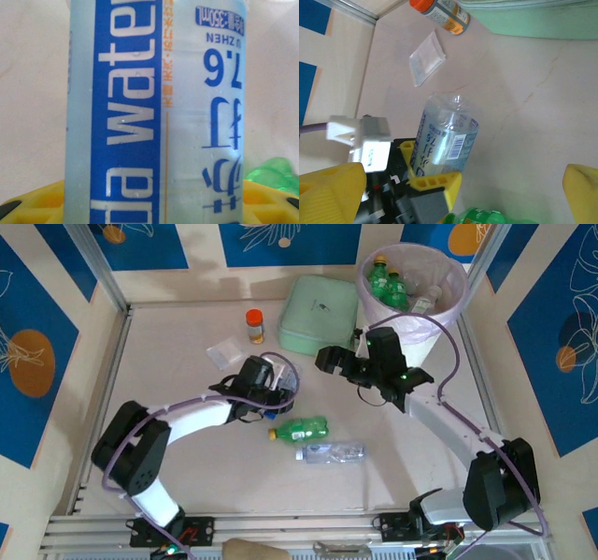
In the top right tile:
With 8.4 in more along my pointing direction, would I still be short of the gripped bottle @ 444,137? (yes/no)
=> no
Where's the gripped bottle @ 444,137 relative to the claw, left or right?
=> left
